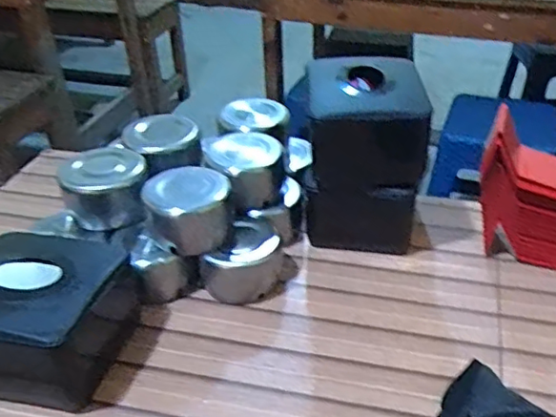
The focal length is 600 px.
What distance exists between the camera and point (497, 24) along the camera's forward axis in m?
1.439

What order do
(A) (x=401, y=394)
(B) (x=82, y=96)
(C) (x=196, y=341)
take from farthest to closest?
(B) (x=82, y=96) → (C) (x=196, y=341) → (A) (x=401, y=394)

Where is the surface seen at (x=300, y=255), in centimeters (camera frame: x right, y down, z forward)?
(2.5, 5.0, 64.0)

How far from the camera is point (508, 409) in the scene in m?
0.445

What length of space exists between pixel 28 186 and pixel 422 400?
1.767 feet

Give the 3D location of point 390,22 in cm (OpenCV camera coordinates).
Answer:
(35.9, -59.4, 187.6)

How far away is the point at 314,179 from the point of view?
1.957ft

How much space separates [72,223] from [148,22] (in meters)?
1.887

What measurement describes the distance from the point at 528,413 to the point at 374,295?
0.189 meters

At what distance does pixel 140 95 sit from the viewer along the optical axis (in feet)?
8.217

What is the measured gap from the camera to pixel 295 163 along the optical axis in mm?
721

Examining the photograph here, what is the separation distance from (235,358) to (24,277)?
18.2 centimetres

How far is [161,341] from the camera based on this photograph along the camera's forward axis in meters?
0.551

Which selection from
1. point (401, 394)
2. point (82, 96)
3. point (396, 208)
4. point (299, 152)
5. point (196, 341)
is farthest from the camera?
point (82, 96)

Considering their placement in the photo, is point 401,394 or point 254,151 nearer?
point 401,394

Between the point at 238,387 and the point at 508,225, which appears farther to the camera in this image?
the point at 508,225

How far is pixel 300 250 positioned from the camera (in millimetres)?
643

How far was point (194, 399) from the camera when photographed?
498mm

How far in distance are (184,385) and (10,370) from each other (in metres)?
0.149

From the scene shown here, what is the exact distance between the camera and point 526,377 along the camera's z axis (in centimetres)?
49.2

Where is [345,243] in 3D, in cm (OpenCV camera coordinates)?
(7.4, 3.9, 64.8)

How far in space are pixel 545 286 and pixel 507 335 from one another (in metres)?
0.088

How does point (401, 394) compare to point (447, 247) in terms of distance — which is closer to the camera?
point (401, 394)
